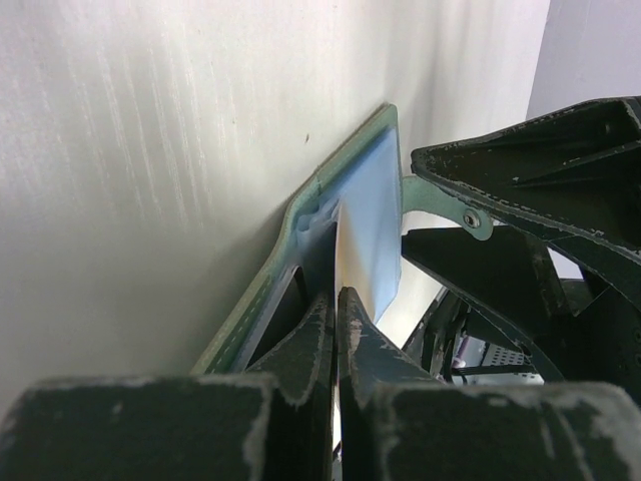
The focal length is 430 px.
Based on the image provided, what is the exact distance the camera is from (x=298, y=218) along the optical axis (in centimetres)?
13.1

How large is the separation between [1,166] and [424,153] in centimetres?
13.8

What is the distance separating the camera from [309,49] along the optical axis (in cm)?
12.2

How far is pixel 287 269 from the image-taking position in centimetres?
12.7

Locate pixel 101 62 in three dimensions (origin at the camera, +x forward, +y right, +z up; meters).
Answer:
(0.074, -0.037, 0.030)

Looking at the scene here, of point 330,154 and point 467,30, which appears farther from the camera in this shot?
point 467,30

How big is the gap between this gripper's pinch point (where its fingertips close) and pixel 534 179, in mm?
84

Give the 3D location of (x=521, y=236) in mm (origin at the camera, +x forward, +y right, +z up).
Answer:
(223, 106, 2)

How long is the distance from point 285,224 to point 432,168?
0.227ft

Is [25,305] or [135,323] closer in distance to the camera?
[25,305]

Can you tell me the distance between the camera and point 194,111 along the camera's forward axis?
0.093 metres

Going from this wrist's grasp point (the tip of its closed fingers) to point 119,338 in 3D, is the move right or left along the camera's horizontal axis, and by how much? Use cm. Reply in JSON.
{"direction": "left", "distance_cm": 4.8}

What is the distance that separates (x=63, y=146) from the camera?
2.86 inches

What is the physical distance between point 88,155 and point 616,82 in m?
0.629

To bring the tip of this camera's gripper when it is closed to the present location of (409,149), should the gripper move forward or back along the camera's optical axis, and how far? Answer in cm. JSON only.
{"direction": "forward", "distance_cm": 5.9}

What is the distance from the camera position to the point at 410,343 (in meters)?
0.305

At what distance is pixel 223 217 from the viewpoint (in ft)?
0.360

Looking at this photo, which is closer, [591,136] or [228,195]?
[228,195]

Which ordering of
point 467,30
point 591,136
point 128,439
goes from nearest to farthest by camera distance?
point 128,439
point 591,136
point 467,30

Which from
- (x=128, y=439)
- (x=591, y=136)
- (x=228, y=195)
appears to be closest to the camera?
(x=128, y=439)

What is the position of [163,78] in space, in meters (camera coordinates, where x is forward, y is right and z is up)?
(0.085, -0.030, 0.031)

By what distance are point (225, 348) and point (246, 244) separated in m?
0.028

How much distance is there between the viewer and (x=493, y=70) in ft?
1.044

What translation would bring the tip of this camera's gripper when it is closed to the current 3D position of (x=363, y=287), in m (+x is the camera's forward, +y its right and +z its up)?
(0.036, 0.013, -0.001)

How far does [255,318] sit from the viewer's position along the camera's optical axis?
0.121 metres

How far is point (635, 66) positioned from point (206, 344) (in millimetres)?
610

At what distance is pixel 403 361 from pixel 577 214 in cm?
10.3
